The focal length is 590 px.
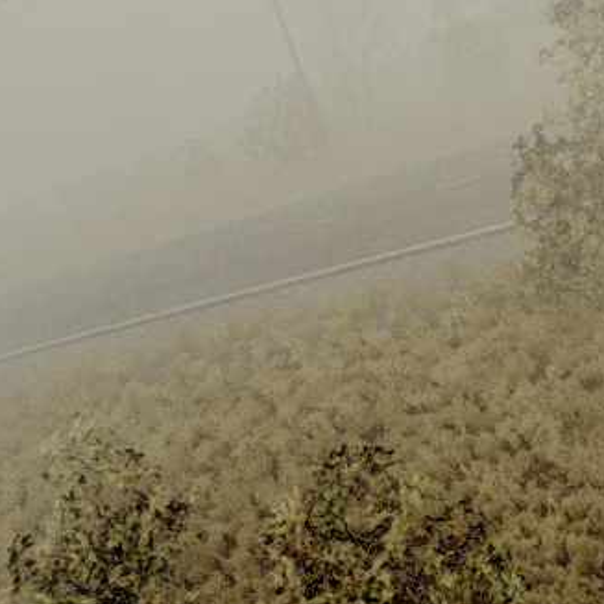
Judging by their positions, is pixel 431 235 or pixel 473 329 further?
pixel 431 235

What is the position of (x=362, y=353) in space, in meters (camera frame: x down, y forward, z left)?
(1.15, 12.67, -1.36)

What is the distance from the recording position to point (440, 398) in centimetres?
1027

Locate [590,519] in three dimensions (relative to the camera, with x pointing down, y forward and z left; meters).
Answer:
(2.86, 7.29, -3.78)

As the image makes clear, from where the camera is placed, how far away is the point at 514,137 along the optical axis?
66.0 feet

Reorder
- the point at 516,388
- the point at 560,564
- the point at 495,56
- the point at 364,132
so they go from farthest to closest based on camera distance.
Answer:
the point at 364,132
the point at 495,56
the point at 516,388
the point at 560,564

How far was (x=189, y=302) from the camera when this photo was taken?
62.0ft

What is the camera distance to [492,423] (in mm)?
9366

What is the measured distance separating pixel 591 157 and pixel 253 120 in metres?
22.4

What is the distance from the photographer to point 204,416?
12.6 metres

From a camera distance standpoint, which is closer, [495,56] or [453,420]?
[453,420]

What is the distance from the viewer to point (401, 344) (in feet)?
40.6

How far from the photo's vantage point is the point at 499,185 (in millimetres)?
16902

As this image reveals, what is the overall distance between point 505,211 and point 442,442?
8.28 metres

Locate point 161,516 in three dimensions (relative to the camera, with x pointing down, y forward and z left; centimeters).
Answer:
(206, 564, 132)

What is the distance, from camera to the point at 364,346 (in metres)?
12.7

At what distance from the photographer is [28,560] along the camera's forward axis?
4.85m

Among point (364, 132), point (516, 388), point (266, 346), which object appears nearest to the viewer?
point (516, 388)

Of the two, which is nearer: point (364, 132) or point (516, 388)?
point (516, 388)

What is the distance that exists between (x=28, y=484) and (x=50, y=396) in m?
3.31

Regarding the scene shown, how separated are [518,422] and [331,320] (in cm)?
533
